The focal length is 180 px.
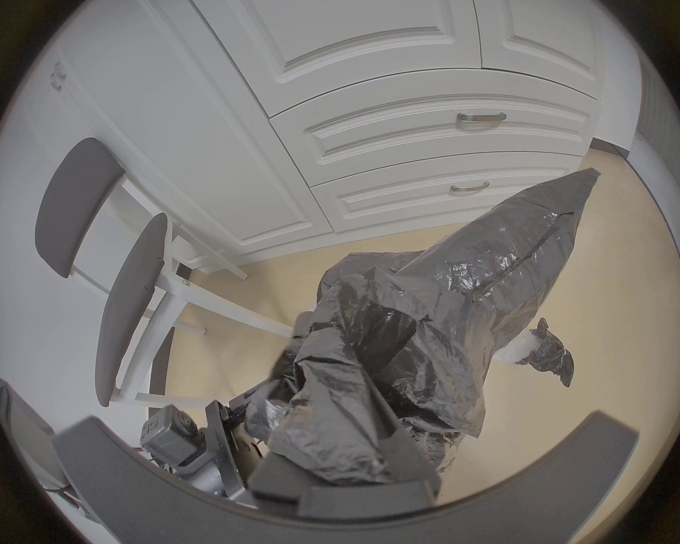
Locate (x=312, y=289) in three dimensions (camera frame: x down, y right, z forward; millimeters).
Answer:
(56, -89, 607)

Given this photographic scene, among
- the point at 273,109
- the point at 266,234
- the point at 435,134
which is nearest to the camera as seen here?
the point at 273,109

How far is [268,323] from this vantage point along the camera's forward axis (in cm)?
44.3

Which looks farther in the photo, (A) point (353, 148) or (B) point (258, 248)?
(B) point (258, 248)

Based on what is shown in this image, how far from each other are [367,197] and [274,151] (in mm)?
251

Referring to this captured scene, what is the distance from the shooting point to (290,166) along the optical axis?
369 millimetres

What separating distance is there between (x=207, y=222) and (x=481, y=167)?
0.801 metres

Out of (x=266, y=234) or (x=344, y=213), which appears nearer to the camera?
(x=344, y=213)

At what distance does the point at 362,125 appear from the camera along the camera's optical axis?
0.945 feet

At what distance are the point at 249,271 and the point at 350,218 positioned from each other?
20.20 inches

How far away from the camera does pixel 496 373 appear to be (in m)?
0.323

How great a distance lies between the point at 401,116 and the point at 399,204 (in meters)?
0.233

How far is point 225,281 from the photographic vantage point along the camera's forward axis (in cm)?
79.3

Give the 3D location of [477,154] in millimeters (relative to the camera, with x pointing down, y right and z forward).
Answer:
(-265, 309, 307)

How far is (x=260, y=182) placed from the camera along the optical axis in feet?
1.323

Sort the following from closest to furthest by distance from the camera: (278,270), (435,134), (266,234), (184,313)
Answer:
1. (435,134)
2. (266,234)
3. (278,270)
4. (184,313)

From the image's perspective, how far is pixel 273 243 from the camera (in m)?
0.627

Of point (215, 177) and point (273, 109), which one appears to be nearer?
point (273, 109)

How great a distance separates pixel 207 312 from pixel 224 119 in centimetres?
79.3

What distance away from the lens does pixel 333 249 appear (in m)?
0.653

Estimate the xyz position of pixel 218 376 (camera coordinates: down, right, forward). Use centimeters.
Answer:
(40.1, -46.9, 57.1)

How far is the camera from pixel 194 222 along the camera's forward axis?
1.675 ft

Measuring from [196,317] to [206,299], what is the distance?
2.283 ft
